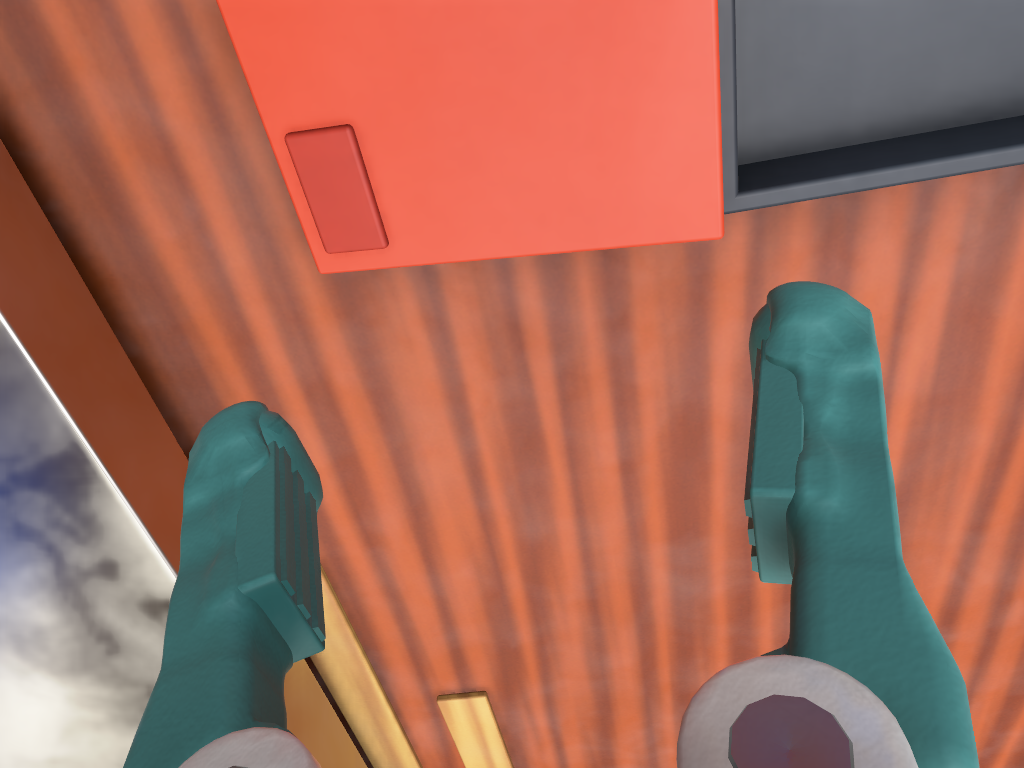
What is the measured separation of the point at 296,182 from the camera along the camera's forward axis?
0.283m

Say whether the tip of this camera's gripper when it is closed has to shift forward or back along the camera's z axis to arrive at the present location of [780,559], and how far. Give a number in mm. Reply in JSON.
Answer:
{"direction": "back", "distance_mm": 35}

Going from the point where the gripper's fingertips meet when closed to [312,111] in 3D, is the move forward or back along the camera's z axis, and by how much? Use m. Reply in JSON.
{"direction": "forward", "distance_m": 0.142}

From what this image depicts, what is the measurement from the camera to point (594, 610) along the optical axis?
47.1 centimetres

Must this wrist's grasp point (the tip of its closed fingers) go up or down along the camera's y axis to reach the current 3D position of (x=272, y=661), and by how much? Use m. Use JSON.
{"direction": "down", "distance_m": 0.032}

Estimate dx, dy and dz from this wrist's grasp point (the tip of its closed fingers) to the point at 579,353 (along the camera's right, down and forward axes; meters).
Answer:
(0.031, -0.017, 0.236)

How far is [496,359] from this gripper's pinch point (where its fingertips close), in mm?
239

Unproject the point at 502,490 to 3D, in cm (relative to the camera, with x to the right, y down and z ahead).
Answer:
(-0.5, 5.8, 41.2)

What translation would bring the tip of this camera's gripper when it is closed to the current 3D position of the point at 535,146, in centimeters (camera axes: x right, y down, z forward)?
(0.7, -8.4, 13.4)

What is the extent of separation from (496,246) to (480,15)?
8.0cm

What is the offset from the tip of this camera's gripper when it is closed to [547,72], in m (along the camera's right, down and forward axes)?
(0.010, -0.103, 0.119)

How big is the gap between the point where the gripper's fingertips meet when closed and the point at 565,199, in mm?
160

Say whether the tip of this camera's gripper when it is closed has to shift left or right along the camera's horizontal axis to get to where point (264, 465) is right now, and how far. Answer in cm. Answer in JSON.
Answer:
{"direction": "left", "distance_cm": 3.8}

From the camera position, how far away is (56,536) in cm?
33.7

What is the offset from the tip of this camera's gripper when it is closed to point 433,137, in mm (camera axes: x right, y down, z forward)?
(-29, -88, 139)

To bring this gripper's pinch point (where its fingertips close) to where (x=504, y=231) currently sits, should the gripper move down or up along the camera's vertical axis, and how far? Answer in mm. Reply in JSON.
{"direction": "up", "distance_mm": 59}

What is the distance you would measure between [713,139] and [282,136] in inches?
5.98

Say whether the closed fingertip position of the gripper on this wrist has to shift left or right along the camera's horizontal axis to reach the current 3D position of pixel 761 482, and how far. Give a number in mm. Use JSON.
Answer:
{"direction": "right", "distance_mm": 27}

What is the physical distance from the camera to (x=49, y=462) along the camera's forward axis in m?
0.311

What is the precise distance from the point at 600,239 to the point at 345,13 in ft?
0.372
